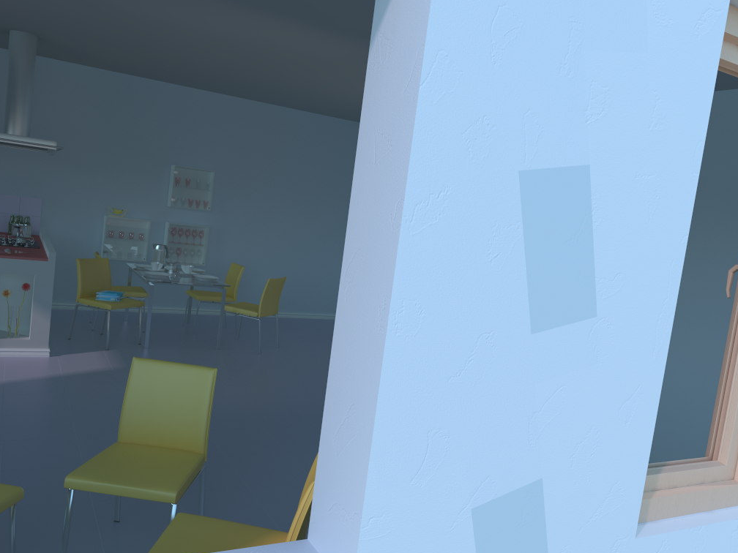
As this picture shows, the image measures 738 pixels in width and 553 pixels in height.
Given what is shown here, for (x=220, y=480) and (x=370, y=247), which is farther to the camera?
(x=220, y=480)

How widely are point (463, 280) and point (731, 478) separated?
1215 millimetres

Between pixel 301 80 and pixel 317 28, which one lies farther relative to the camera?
pixel 301 80

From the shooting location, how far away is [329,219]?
26.5 feet

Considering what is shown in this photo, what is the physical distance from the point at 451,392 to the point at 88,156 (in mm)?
6422

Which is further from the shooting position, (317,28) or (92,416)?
(317,28)

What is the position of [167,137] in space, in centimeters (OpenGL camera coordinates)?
(-218, 151, -702)

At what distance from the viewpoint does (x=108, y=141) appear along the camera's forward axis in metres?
6.75

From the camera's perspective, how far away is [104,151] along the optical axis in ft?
22.1

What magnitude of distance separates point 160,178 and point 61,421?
389 centimetres

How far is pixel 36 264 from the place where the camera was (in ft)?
15.8

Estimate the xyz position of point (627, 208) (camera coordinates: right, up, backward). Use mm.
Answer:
(540, 142, -1358)

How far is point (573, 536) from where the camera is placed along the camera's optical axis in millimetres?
1428

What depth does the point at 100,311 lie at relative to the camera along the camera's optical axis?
272 inches

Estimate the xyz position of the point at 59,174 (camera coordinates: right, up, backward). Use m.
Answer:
(-3.13, 1.03, -6.57)

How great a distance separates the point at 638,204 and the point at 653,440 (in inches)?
135

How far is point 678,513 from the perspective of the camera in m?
1.70

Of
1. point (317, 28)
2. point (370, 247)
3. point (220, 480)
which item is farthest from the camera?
point (317, 28)

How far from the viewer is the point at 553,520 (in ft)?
4.56

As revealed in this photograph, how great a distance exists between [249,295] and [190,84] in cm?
246

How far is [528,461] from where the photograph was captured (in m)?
1.33

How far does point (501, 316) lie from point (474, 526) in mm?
423

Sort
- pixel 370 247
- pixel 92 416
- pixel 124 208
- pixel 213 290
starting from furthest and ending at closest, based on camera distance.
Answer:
pixel 213 290 → pixel 124 208 → pixel 92 416 → pixel 370 247
